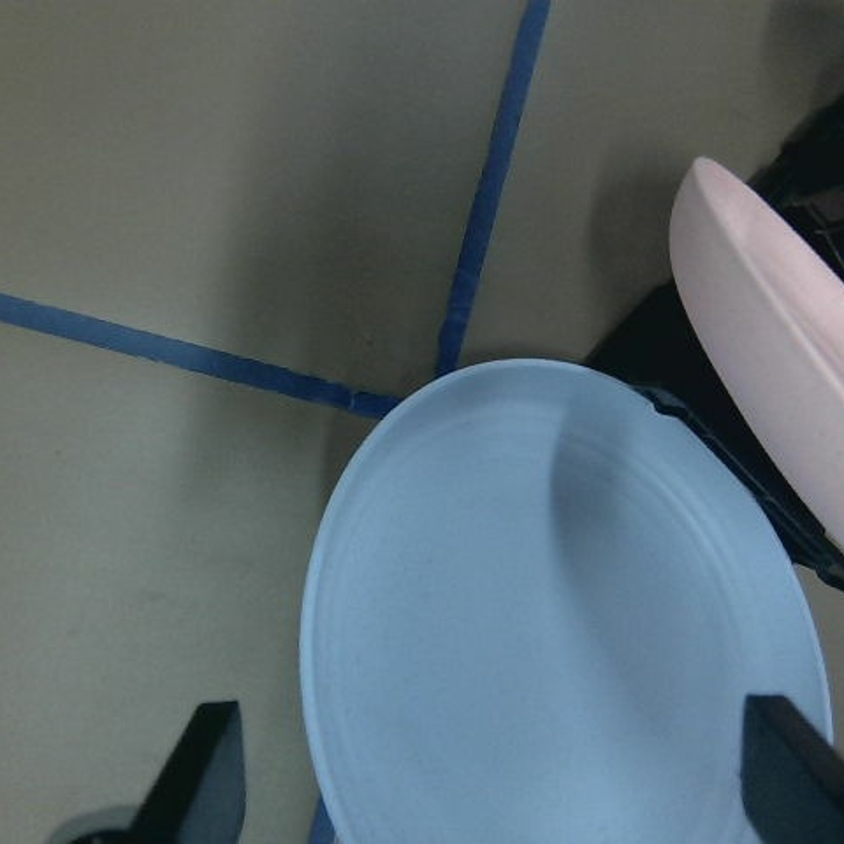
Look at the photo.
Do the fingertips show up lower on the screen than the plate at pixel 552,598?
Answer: Yes.
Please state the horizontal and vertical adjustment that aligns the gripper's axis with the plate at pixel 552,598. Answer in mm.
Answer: Right by 34 millimetres, down by 21 millimetres.
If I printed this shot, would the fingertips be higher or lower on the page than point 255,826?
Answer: Higher.
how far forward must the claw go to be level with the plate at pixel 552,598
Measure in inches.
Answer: About 5.3 inches.
